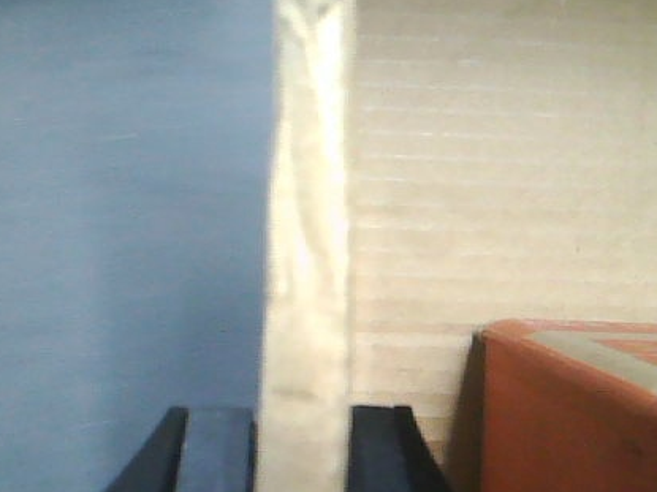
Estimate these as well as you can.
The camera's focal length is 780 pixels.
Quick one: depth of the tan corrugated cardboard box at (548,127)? Approximately 26.3 cm.
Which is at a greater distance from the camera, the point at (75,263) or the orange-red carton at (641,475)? Farther: the point at (75,263)
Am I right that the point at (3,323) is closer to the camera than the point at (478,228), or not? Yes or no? no
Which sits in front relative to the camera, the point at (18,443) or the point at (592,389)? The point at (592,389) is closest.
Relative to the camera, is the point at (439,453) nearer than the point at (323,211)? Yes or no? no
